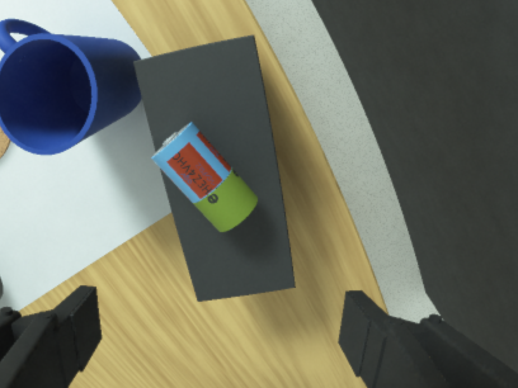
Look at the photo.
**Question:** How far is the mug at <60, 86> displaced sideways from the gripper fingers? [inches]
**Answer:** left by 4.7 in

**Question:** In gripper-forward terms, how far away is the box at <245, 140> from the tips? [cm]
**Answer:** 5.9 cm

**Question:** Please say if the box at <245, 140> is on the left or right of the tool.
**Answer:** right

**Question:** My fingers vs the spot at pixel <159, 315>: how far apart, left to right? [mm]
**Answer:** left by 61 mm

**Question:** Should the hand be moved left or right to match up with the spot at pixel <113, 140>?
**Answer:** left

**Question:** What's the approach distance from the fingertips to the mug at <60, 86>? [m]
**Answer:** 0.130 m

